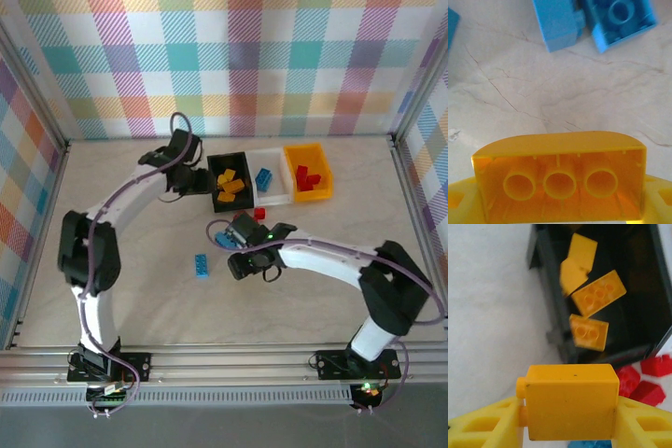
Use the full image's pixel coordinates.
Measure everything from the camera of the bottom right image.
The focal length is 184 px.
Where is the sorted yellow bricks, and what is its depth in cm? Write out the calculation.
Pixel: (599, 293)
Edges: (592, 282), (606, 305)
Span in the image = √((606 - 592)² + (305 - 282)²) = 27 px
Physical span ≈ 3.1 cm
Depth = focal length × physical span / span in the image = 184 × 3.1 / 27 = 21.1 cm
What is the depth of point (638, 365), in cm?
25.3
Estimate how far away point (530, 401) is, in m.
0.076
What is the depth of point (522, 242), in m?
0.216
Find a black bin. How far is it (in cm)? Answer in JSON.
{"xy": [648, 298], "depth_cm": 19.8}
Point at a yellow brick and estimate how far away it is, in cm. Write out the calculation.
Pixel: (571, 401)
Edges: (525, 402), (617, 402)
Span in the image = 617 - 525 = 92 px
Physical span ≈ 3.9 cm
Depth = focal length × physical span / span in the image = 184 × 3.9 / 92 = 7.8 cm
